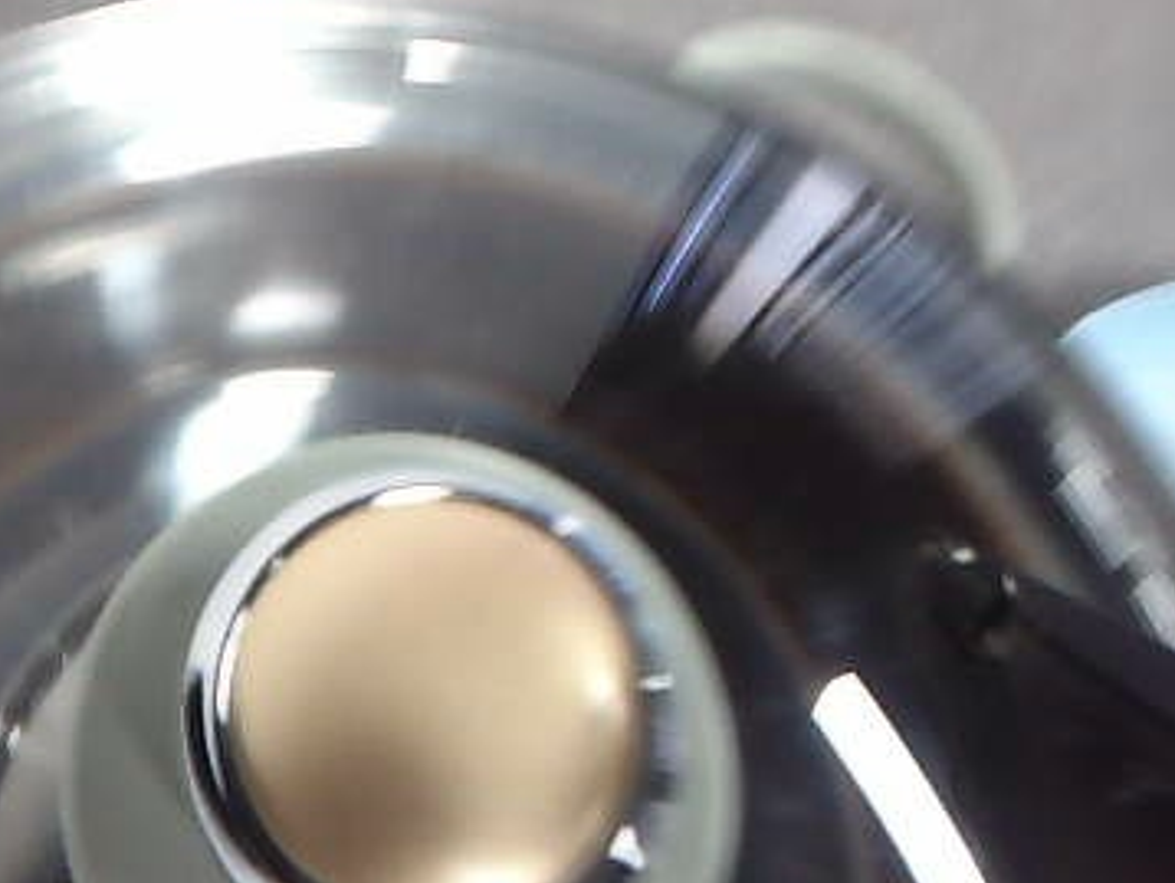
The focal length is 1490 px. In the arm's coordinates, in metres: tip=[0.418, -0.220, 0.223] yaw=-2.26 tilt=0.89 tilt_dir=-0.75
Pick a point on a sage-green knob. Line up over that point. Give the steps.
Sage-green knob: at (405, 730)
Spot straight below the gripper: (400, 630)
Offset right in the image ≈ 0.000 m
Offset up in the image ≈ -0.009 m
Image right, in the arm's axes = (cos(yaw), sin(yaw)) = (cos(-2.26), sin(-2.26)) = (-0.636, -0.772)
Image up, in the arm's axes = (-sin(yaw), cos(yaw)) = (0.772, -0.636)
Move = offset right × image right + offset up × image up = 0.000 × (-0.636, -0.772) + (-0.009) × (0.772, -0.636) = (-0.007, 0.006) m
Goal = tip + move = (0.418, -0.220) + (-0.007, 0.006) = (0.411, -0.214) m
Distance to move = √((-0.007)² + 0.006²) = 0.009 m
Lined up before moving (within 0.02 m)? 0.009 < 0.02, so yes
